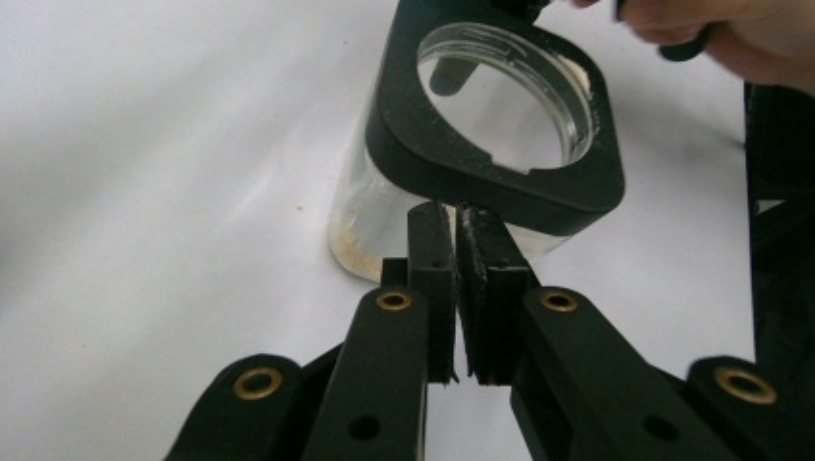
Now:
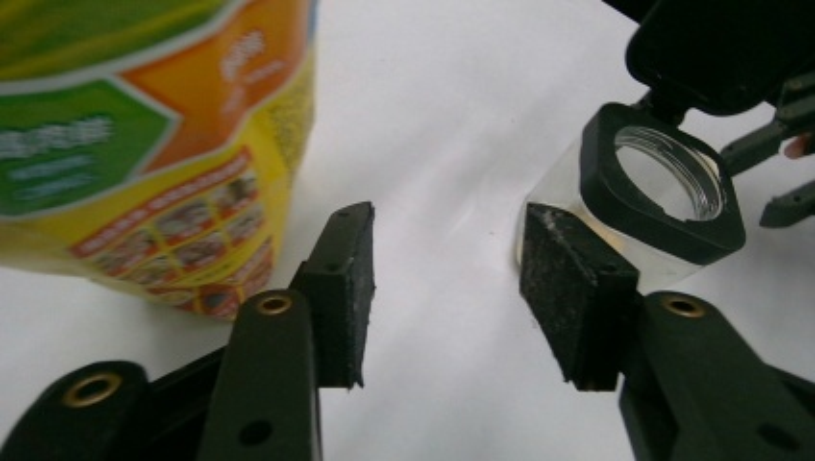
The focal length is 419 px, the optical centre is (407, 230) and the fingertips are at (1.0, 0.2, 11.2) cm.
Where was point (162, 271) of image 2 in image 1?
out of view
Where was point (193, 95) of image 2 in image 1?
out of view
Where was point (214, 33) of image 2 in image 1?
out of view
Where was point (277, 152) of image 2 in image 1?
out of view
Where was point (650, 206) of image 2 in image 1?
[468, 154]
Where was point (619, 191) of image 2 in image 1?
[413, 135]
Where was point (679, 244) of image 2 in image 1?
[523, 211]
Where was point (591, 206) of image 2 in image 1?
[381, 166]
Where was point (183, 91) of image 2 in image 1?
out of view
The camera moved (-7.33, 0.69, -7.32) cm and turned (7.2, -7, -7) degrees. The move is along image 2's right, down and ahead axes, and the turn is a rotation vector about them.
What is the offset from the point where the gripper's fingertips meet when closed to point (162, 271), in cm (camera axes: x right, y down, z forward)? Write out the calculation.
Same point in image 1: out of view, so can't triangulate
Depth by eye ≈ 12.6 cm
Right of the camera = (x − centre x) × depth / focal length = (162 − 407) × 12.6 / 419 = -7.4 cm
Down from the camera = (y − centre y) × depth / focal length = (271 − 230) × 12.6 / 419 = 1.2 cm
Offset = (right, down, depth) − fingertips = (-7.4, 1.2, 12.6) − (1.0, 0.2, 11.2) = (-8.4, 1.0, 1.4) cm
Between the fingers? no
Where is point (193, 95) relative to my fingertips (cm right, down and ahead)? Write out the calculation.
Same point in image 1: out of view, so can't triangulate
Depth by eye ≈ 9.4 cm
Right of the camera = (x − centre x) × depth / focal length = (193 − 407) × 9.4 / 419 = -4.8 cm
Down from the camera = (y − centre y) × depth / focal length = (95 − 230) × 9.4 / 419 = -3.0 cm
Offset = (right, down, depth) − fingertips = (-4.8, -3.0, 9.4) − (1.0, 0.2, 11.2) = (-5.8, -3.2, -1.8) cm
Between the fingers? no
